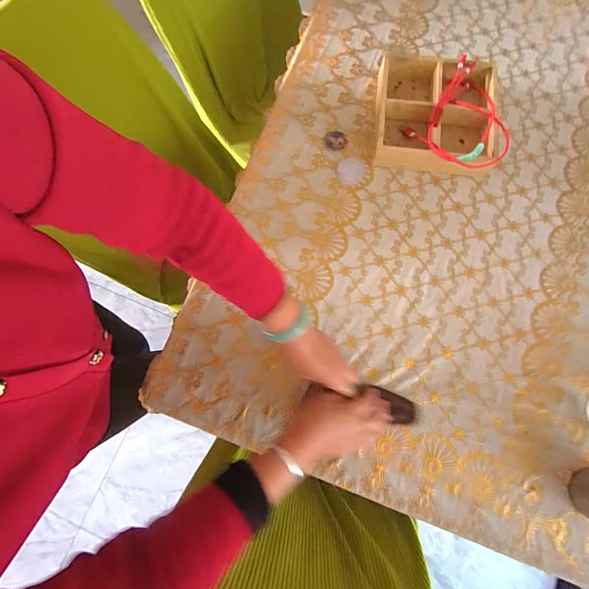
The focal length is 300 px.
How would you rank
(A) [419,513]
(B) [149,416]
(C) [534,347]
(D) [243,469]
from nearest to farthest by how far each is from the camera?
(D) [243,469] < (A) [419,513] < (C) [534,347] < (B) [149,416]

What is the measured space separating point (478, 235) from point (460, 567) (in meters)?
1.265

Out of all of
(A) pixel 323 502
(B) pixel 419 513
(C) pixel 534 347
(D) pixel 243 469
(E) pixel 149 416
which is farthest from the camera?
(E) pixel 149 416

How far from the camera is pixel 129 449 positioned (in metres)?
1.142

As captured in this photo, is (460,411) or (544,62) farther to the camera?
(544,62)

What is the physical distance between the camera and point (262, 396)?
470mm

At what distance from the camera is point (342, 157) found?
21.80 inches

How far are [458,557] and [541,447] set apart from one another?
3.302 feet

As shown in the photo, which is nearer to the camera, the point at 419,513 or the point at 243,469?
the point at 243,469

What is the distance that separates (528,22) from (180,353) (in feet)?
3.143

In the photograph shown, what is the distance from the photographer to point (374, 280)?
1.663 ft

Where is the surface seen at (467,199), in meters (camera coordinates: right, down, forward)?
(0.310, -0.171, 0.542)

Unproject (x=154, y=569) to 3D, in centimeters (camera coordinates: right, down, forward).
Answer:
(-11.3, 22.2, 24.5)

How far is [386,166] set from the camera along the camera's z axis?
1.780ft

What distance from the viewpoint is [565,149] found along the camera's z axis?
1.840 ft

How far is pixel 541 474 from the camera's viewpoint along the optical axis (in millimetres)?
449

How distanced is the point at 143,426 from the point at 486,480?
1178 mm

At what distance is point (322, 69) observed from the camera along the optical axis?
598mm

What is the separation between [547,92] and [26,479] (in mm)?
929

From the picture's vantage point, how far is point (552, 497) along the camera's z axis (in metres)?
0.443

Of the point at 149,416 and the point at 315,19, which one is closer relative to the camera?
the point at 315,19

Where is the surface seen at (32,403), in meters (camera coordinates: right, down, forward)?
(-0.166, 0.069, 0.191)

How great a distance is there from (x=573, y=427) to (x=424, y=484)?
0.784 ft
